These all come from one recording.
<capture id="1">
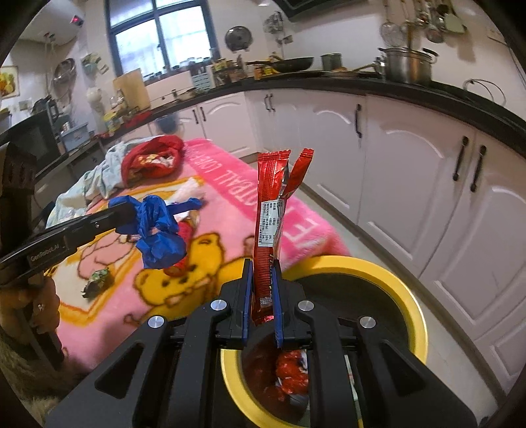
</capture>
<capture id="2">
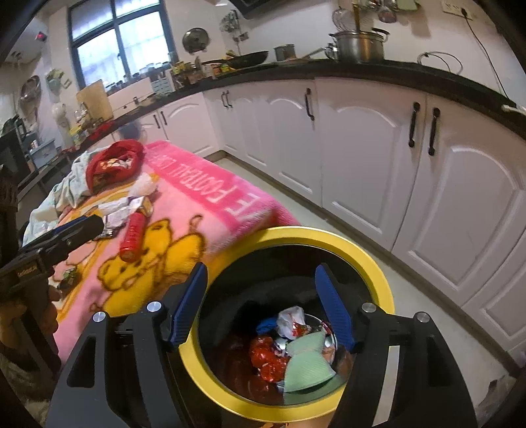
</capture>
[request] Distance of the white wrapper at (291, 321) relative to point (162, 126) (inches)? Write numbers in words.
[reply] Sixty-four inches.
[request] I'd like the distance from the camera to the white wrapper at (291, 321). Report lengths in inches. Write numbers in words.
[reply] Fifteen inches.
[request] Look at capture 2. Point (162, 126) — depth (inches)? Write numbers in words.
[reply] Fifty-four inches.
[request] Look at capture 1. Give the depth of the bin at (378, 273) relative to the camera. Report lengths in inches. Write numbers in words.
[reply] Ten inches.
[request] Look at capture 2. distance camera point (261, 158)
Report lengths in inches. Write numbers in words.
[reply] Forty-eight inches.
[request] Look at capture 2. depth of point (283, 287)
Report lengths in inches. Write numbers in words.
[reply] Fifteen inches.
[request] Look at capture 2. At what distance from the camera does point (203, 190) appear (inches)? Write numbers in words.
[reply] Fourteen inches.
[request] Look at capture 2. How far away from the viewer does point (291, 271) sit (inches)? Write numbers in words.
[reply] Fourteen inches.
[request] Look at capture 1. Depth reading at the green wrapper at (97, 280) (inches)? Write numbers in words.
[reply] Nine inches.
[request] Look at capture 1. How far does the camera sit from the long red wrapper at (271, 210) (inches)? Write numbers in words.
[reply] Five inches.
